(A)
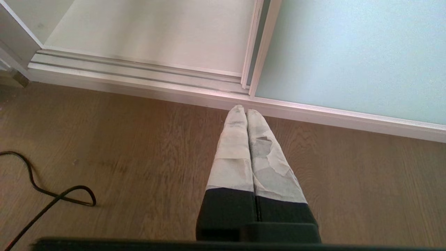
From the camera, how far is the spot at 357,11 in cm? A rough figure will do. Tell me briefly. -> 42 cm or so.
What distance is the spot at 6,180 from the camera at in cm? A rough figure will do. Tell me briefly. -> Approximately 60 cm.
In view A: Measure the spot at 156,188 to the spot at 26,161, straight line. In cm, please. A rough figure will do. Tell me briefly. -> Around 37 cm, point to point.
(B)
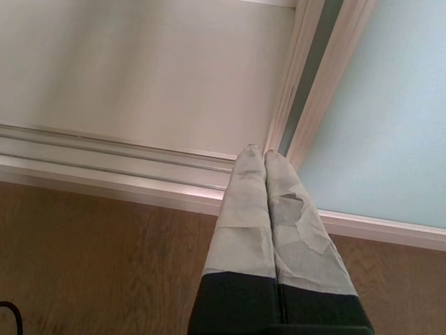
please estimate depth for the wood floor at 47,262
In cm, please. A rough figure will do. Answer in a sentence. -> It's about 61 cm away.
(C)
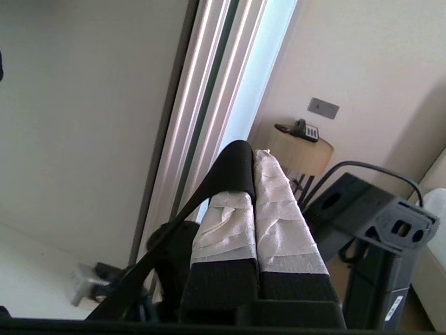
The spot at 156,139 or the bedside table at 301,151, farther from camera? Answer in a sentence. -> The bedside table at 301,151 is more distant.
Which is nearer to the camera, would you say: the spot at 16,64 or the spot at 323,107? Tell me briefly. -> Closer: the spot at 16,64
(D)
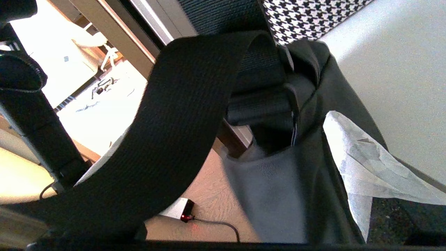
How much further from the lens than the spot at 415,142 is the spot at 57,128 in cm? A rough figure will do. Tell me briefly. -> Around 13 cm deeper.
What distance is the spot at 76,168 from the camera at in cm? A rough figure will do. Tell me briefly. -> Close to 45 cm.
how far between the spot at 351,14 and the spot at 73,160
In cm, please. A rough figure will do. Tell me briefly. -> Close to 60 cm.
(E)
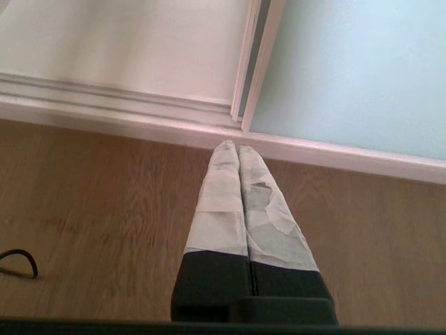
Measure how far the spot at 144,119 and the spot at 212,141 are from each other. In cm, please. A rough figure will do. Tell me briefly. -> Roughly 17 cm.
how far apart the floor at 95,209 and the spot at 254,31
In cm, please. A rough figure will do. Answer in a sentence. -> My estimate is 48 cm.
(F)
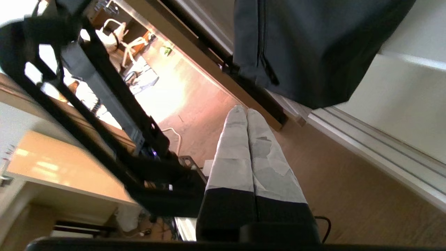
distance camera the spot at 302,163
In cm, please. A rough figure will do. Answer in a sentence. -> It's about 89 cm away.
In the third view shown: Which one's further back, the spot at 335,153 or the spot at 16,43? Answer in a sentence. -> It's the spot at 335,153.
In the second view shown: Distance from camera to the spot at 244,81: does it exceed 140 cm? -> nope
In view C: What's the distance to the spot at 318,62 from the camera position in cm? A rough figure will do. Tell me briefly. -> 202 cm, roughly.
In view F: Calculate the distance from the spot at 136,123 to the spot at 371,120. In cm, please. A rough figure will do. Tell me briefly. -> About 73 cm.
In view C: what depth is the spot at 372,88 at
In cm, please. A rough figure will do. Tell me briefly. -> 200 cm or so.
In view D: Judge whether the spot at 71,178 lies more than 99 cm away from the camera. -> nope
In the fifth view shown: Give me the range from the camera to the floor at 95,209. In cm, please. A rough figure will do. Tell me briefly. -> Close to 64 cm.
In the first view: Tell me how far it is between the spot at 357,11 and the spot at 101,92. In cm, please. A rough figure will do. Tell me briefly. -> Just about 74 cm.
